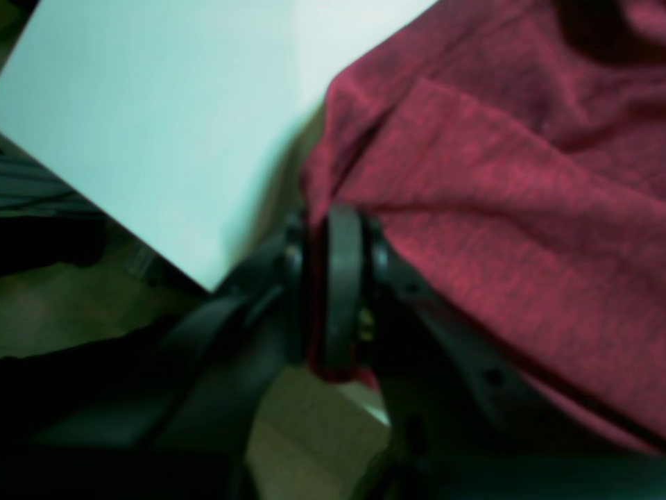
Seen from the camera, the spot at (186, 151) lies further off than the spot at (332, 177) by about 2.2 cm.
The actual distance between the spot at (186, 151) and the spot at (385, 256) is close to 10.0 cm.
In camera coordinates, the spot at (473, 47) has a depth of 13.3 cm.
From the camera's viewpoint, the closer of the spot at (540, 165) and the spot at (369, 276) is the spot at (369, 276).
